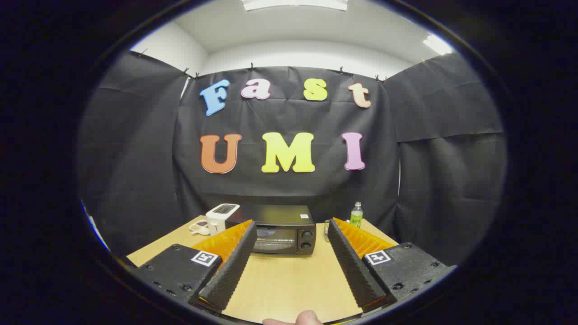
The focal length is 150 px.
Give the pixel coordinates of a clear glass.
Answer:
(323, 228)

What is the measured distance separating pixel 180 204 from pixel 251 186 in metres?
0.63

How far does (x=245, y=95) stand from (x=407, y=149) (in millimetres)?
1351

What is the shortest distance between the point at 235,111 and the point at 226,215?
0.84 metres

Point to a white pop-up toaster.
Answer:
(221, 215)

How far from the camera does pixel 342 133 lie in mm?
993

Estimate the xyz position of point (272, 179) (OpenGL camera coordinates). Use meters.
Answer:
(-0.127, -0.080, -0.937)

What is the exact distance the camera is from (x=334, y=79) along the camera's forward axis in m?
1.03

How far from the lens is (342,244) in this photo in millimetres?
98

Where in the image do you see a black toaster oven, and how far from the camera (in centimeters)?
[280,230], 47.2 centimeters

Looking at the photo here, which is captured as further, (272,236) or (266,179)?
(266,179)

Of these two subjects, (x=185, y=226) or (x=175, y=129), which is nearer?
(x=185, y=226)

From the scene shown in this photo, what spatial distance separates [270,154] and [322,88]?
2.461 feet

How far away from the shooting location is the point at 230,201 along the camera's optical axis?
0.90m

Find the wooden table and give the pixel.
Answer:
(289, 279)

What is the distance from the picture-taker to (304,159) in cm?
97.0

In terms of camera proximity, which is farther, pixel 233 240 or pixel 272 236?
pixel 272 236

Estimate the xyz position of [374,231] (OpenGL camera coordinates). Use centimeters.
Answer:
(43.6, -38.6, -63.8)

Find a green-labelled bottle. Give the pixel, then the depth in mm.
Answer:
[356, 215], 633 mm

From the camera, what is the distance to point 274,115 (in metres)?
1.00

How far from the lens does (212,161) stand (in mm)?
918

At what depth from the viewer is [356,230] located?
0.11 m
